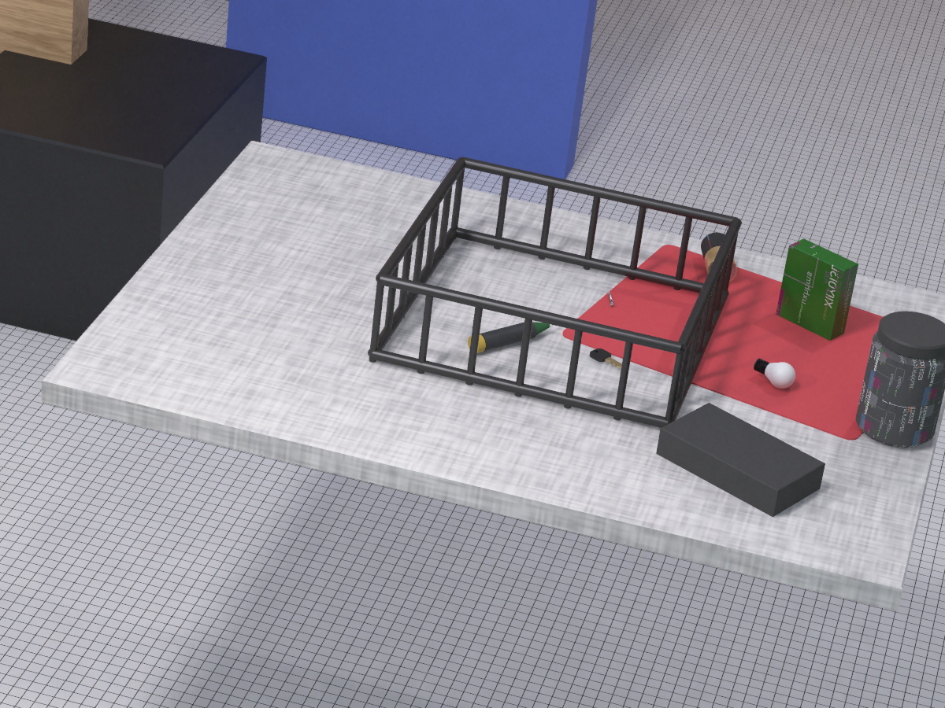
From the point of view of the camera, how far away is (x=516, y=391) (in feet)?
8.525

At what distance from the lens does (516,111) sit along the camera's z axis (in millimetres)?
4495

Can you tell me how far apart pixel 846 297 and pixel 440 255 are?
1.439 feet

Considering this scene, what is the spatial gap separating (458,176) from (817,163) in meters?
1.997

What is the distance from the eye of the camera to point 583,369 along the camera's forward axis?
8.756ft

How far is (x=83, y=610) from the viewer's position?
3311 mm

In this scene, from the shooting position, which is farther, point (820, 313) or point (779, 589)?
point (779, 589)

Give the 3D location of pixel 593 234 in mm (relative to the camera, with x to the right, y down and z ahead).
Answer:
(132, -131, 2834)

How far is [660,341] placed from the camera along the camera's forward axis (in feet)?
8.302

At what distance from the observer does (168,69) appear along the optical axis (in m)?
3.996

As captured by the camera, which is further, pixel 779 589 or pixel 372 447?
pixel 779 589

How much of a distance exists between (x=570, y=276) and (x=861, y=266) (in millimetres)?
1645

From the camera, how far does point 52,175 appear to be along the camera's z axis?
376.3 cm

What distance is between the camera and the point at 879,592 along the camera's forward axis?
2.394m

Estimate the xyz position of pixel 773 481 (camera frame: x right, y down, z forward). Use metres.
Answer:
(0.285, 0.121, 2.462)

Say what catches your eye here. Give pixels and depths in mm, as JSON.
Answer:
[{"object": "marker", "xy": [506, 336], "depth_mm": 2677}, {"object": "box", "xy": [740, 459], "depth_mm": 2491}]

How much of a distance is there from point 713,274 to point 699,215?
0.142 metres

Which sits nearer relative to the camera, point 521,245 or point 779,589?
point 521,245
